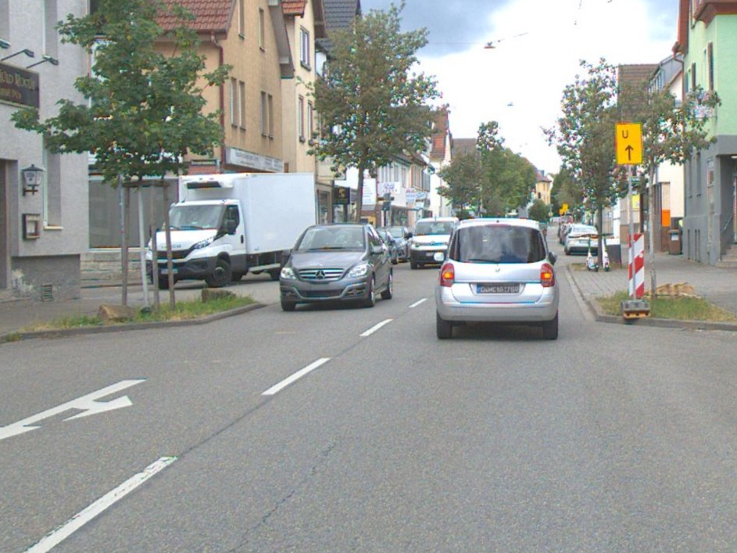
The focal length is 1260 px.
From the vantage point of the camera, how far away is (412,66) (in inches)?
1746

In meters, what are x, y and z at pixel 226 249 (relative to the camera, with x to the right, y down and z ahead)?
(-3.76, -0.68, 34.26)

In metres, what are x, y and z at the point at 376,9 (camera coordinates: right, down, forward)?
(0.28, -9.33, 46.23)

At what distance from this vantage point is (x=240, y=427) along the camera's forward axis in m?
9.62

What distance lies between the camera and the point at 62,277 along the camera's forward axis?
2800 cm

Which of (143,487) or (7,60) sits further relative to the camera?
(7,60)

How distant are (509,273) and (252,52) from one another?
3048 centimetres

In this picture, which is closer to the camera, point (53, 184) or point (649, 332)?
point (649, 332)

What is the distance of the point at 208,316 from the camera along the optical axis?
2159 centimetres

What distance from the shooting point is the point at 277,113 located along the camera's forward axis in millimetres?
48831

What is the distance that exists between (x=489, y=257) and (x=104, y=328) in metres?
7.11

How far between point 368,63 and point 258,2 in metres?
5.11

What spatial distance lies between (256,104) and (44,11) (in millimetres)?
18806

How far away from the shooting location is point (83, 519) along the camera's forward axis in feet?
21.9

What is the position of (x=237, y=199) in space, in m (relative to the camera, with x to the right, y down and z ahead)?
(-3.58, -2.03, 35.23)

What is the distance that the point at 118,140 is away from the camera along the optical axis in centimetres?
2189

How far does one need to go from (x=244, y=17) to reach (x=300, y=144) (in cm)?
1015

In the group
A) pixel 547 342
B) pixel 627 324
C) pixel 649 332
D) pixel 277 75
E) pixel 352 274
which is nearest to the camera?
pixel 547 342

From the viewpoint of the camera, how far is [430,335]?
56.0 ft

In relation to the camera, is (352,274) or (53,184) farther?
(53,184)

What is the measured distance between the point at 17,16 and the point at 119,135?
5.65m

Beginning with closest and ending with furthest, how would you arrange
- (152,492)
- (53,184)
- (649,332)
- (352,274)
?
(152,492), (649,332), (352,274), (53,184)

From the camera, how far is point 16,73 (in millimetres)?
25267
